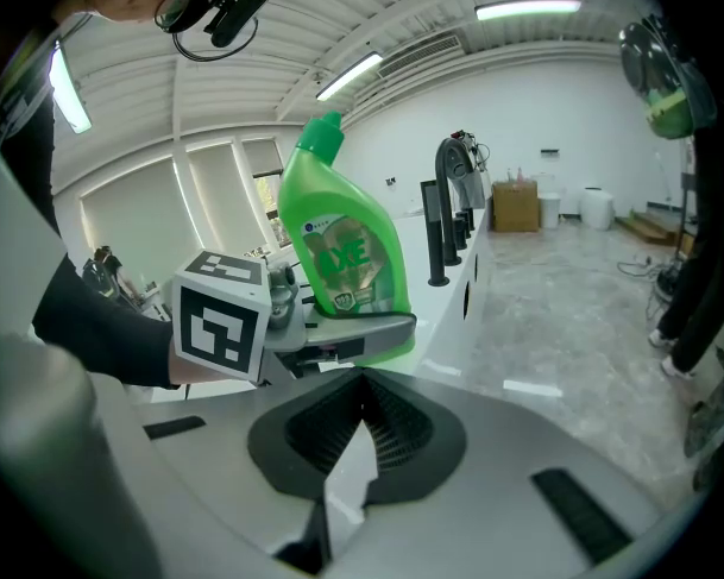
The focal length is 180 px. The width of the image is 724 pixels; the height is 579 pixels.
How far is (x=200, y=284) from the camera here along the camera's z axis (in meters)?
0.085

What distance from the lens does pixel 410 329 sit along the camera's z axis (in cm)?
15.3

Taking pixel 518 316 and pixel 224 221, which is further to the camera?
pixel 224 221

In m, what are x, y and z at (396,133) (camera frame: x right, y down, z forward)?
(0.625, -2.830, 2.601)

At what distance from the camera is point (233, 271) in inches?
4.54

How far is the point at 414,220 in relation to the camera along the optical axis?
1.091 metres

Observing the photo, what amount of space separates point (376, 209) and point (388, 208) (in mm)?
3875

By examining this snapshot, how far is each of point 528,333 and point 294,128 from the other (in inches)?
177.16

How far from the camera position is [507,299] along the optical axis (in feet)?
3.189

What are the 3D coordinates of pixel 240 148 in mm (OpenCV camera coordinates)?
(-1959, -2251, 2087)

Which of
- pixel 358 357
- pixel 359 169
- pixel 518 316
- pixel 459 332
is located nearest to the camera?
pixel 358 357

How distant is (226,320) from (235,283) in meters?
0.024

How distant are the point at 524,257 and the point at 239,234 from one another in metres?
3.690

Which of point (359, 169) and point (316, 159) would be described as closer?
point (316, 159)

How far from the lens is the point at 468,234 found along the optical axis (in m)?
0.493

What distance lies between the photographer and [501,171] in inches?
78.26

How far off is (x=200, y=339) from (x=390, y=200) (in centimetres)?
390.2

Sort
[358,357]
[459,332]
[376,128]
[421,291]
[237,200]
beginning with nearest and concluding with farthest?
[358,357] → [421,291] → [459,332] → [237,200] → [376,128]

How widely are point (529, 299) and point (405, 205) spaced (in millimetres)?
2989

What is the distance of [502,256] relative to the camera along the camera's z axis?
1.428 metres

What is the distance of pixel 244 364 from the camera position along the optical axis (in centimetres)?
10.7

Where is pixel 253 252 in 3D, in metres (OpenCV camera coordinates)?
(-1.842, -0.616, 2.758)

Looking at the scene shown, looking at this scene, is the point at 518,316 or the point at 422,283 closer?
the point at 422,283
